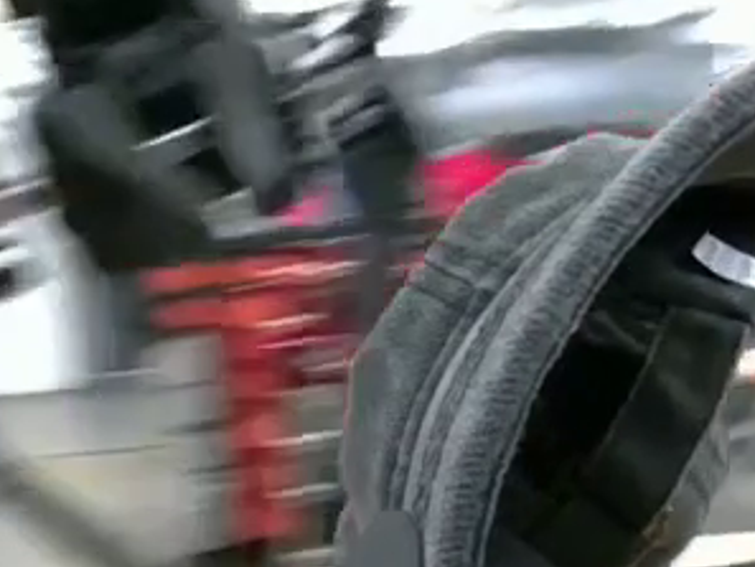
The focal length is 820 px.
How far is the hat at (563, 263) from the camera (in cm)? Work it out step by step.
Physical span ≈ 4.4 cm
Edge pixels: (475, 199), (727, 384)
Apparent span = √((727 − 475)² + (384 − 199)²) = 313 px
Depth = focal length × physical span / apparent span = 820 × 4.4 / 313 = 11.5 cm
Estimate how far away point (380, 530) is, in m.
0.096
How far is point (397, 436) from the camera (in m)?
0.113
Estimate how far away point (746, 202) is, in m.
0.112
